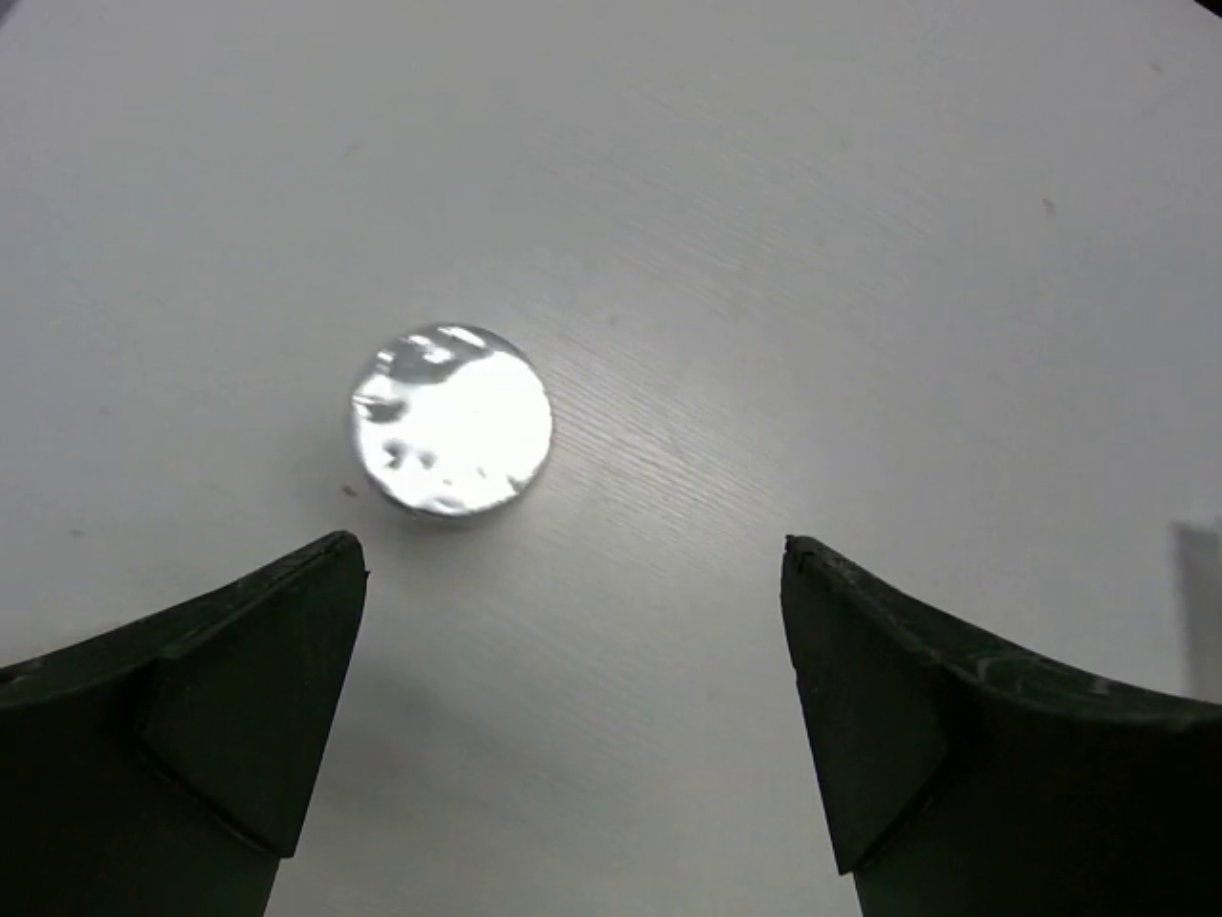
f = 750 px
> Give me the range from the camera to the silver-lidded shaker. (in inches)
Around 8.4 in.
> Before I do anything, I need to know how wide the silver-lidded shaker is. (in inches)
Around 2.2 in.
